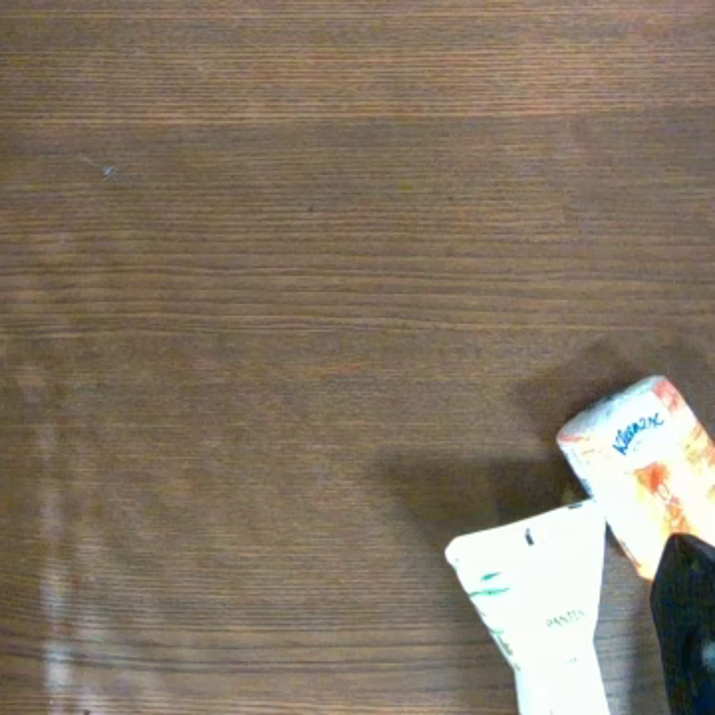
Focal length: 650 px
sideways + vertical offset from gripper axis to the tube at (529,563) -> right by 9.7 cm and down by 12.0 cm
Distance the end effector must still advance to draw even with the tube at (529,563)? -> 13.1 cm
